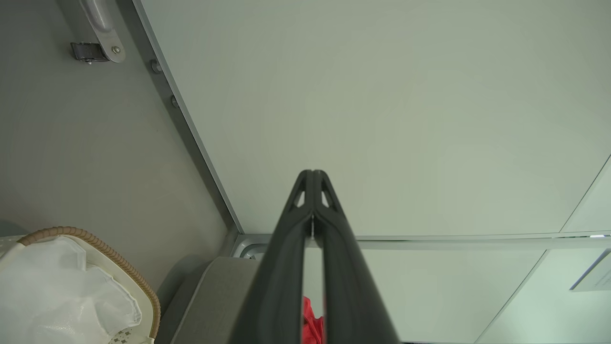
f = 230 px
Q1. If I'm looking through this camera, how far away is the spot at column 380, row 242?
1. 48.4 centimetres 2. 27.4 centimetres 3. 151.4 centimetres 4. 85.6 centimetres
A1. 4

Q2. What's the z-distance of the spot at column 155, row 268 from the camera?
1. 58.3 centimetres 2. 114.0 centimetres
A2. 1

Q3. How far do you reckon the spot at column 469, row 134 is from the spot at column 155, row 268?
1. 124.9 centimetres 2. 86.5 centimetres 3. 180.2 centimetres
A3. 2

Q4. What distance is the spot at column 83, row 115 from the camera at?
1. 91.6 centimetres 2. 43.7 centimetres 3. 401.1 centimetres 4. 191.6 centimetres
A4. 2

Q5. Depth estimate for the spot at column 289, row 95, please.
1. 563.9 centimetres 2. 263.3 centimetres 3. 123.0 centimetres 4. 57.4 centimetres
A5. 4

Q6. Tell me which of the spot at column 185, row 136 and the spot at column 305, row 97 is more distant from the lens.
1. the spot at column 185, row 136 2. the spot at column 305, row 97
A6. 1

